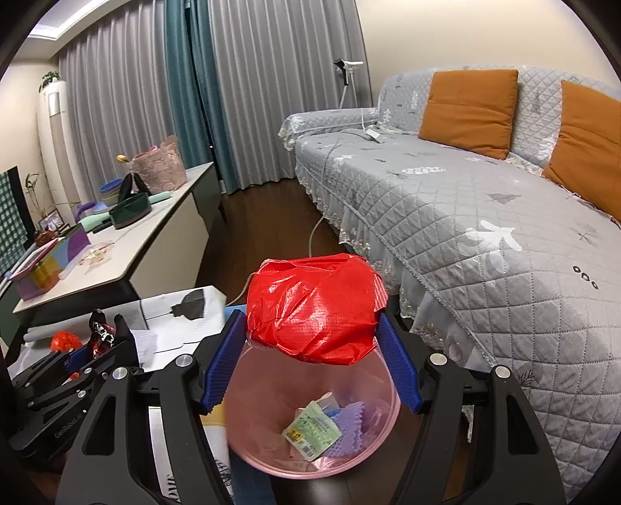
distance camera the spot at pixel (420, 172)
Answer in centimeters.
Roughly 48.6 centimeters.
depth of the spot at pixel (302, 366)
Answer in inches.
Roughly 16.3 inches.
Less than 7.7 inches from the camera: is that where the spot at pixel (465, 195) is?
No.
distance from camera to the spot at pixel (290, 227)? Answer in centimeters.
Roughly 127.3 centimeters.
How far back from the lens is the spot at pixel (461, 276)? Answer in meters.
Roughly 0.295 meters.
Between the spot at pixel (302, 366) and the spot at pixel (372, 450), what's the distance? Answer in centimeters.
Roughly 24.2 centimeters.
